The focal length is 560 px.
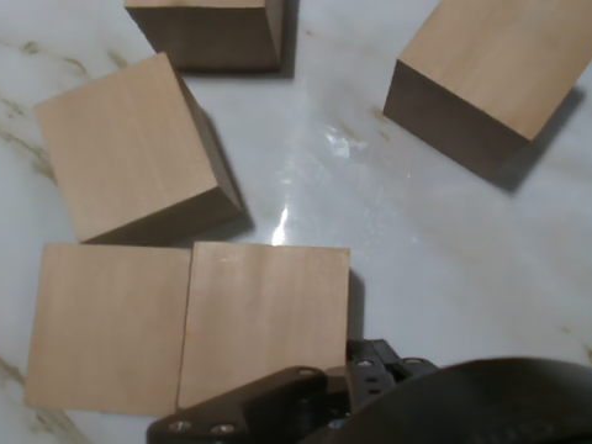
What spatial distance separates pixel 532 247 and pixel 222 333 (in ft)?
0.480

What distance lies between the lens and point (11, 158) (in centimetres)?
27.9

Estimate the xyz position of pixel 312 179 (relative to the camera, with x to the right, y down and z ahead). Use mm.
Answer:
(8, -20, 267)

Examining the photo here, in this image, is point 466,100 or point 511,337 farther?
point 511,337

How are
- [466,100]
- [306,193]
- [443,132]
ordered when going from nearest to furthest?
[466,100]
[443,132]
[306,193]

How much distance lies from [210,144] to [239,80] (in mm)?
50

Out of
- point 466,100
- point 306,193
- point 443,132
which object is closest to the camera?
point 466,100

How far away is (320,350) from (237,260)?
0.044 m

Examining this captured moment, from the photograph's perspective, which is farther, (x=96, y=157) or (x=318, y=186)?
(x=318, y=186)

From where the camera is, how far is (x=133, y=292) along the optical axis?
0.204 m

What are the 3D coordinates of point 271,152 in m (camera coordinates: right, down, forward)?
(-0.012, -0.034, 0.271)

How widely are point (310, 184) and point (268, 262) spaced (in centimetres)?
7.4

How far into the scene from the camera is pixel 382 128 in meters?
0.269

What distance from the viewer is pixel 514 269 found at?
0.254 metres

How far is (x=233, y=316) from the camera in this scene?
19.9 cm

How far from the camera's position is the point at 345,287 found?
0.653 ft

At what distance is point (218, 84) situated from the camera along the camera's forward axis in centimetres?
27.9

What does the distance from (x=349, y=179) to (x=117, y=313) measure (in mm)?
123

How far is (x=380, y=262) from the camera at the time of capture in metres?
0.258

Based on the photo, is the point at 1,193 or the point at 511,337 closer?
the point at 511,337

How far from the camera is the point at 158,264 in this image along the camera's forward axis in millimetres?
205

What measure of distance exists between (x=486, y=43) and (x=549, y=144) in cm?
7.5

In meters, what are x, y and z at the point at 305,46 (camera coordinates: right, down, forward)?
(0.005, -0.088, 0.279)
